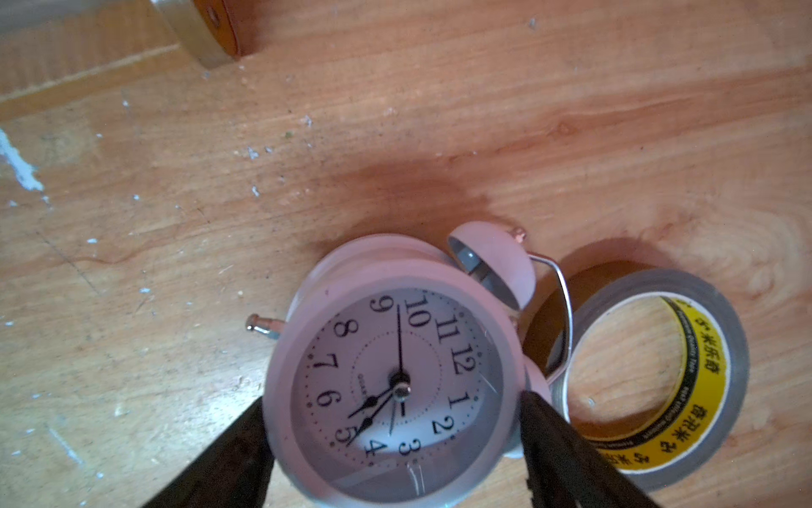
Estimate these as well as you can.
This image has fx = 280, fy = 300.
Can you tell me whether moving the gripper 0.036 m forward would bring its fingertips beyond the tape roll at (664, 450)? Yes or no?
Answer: Yes
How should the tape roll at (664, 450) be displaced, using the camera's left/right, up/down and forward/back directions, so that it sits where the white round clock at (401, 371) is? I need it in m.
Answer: Left by 0.132 m / up by 0.058 m / back by 0.052 m
